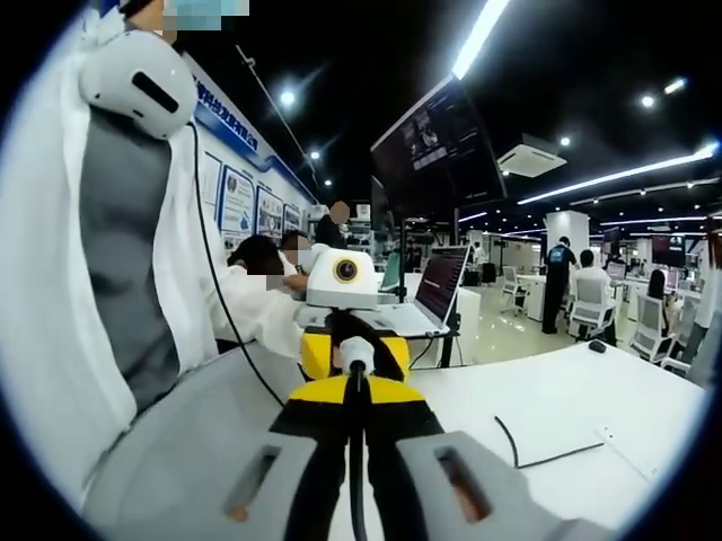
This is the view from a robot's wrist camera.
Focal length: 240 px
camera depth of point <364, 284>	25.5 cm
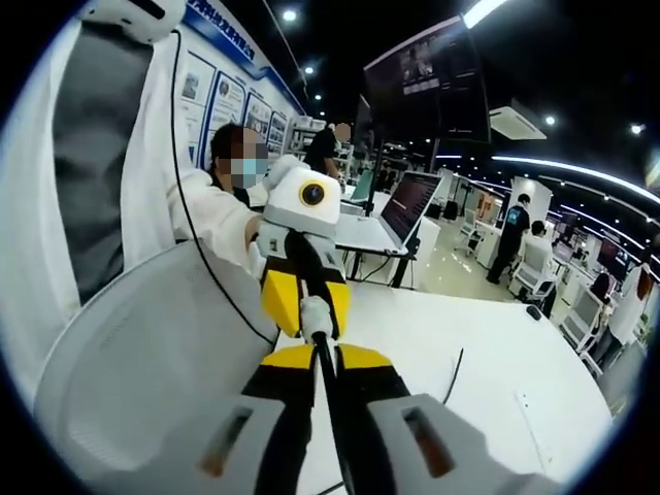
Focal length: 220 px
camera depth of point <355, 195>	155.5 cm
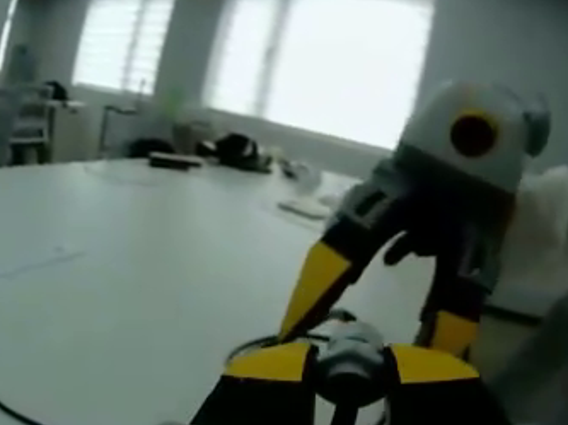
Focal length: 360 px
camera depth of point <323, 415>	35.2 cm
